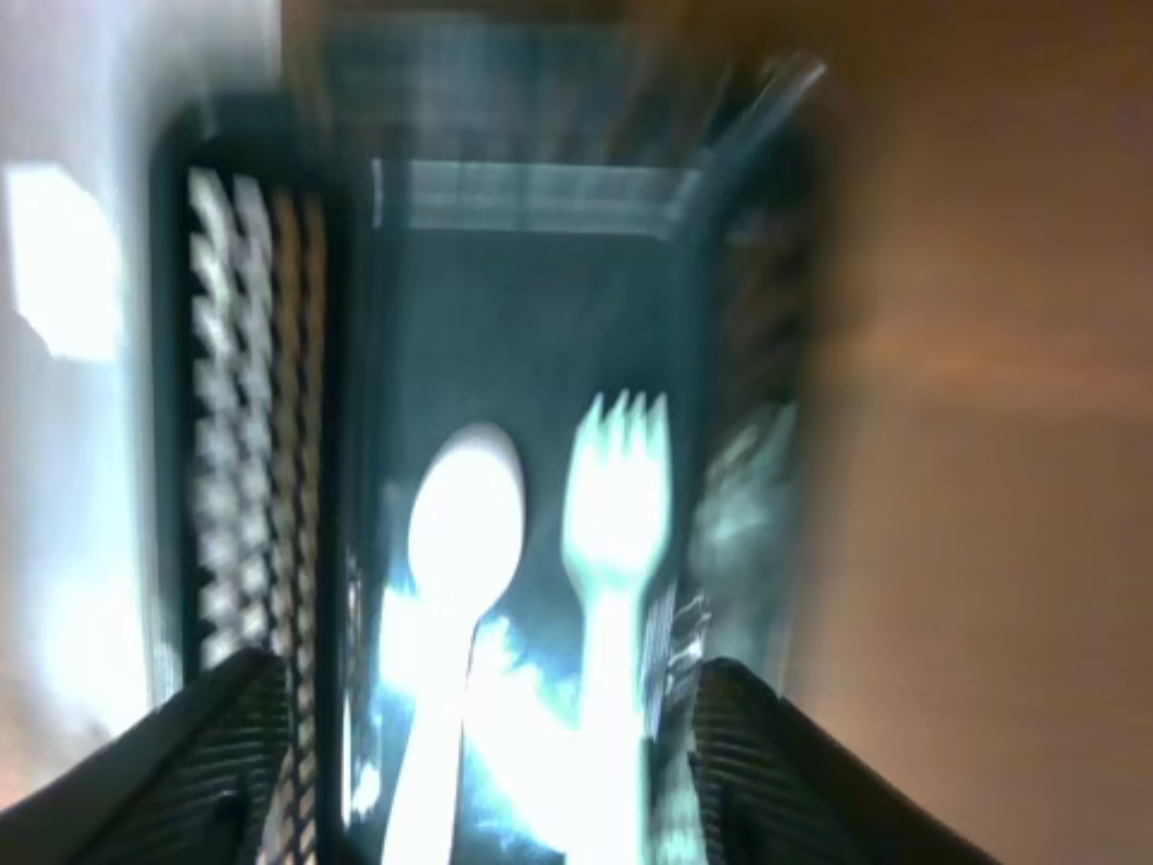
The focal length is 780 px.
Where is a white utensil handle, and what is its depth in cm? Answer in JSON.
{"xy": [613, 746], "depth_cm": 24.1}
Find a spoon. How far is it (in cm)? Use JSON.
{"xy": [469, 508], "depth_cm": 23.4}
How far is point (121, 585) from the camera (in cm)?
26.2
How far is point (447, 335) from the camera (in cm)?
22.5
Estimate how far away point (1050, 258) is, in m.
0.198
